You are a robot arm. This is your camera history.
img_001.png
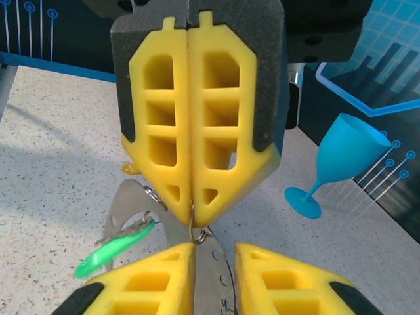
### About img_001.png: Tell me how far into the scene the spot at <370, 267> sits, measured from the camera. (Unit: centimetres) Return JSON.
{"estimate_cm": 40.0}

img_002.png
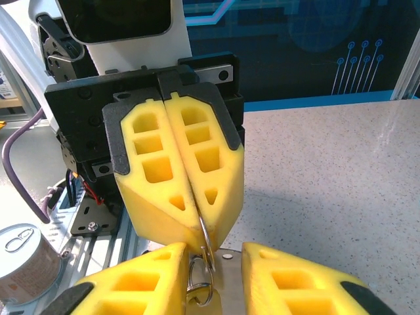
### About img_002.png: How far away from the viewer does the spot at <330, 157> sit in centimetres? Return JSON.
{"estimate_cm": 50.6}

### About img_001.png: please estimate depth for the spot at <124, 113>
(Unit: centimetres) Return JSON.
{"estimate_cm": 8.3}

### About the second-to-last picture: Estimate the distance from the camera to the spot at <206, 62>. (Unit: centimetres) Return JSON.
{"estimate_cm": 7.1}

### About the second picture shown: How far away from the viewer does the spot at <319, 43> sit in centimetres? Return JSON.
{"estimate_cm": 64.7}

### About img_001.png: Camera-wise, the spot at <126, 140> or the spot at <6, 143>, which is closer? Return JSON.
{"estimate": "spot at <126, 140>"}

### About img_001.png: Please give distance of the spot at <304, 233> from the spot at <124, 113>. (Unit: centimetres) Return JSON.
{"estimate_cm": 38.8}

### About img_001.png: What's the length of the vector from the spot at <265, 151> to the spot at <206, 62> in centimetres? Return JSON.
{"estimate_cm": 3.0}

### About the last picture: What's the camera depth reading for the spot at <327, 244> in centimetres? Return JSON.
{"estimate_cm": 35.6}

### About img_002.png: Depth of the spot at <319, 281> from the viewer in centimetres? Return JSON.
{"estimate_cm": 6.4}

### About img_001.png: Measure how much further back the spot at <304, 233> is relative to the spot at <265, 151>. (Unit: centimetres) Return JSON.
{"estimate_cm": 33.2}

